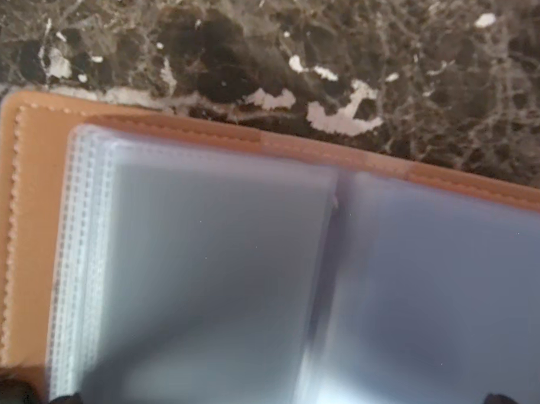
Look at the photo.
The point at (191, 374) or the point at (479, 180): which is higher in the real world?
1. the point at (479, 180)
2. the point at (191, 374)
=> 2.
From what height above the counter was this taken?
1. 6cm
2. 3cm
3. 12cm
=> 3.
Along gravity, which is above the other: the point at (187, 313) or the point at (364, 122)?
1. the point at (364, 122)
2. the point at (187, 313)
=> 2.
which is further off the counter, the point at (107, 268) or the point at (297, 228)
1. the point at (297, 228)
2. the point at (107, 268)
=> 2.
